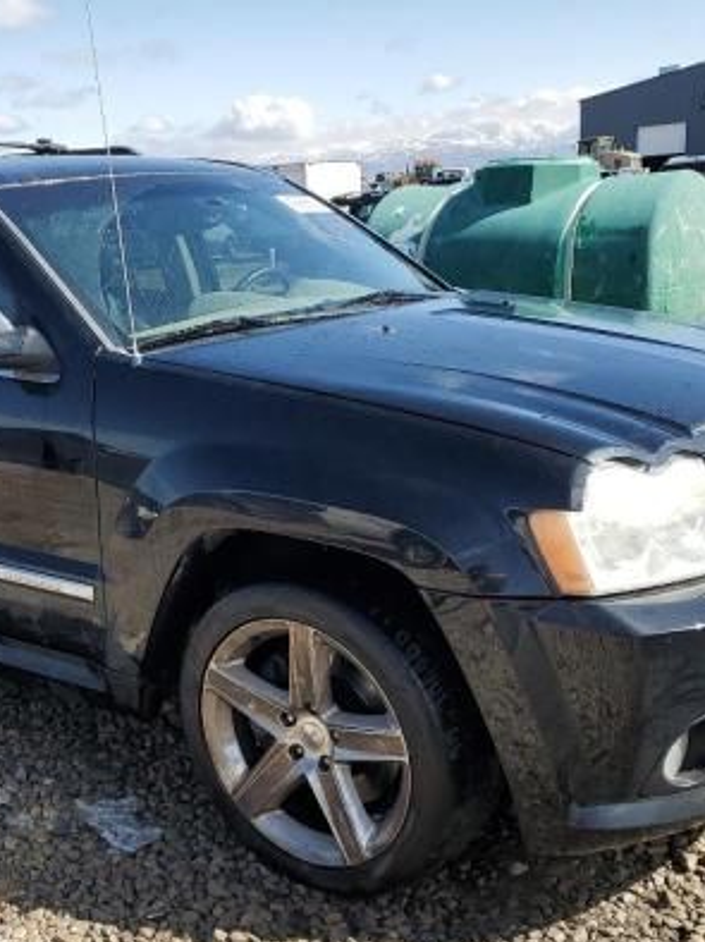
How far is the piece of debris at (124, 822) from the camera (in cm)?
352.1
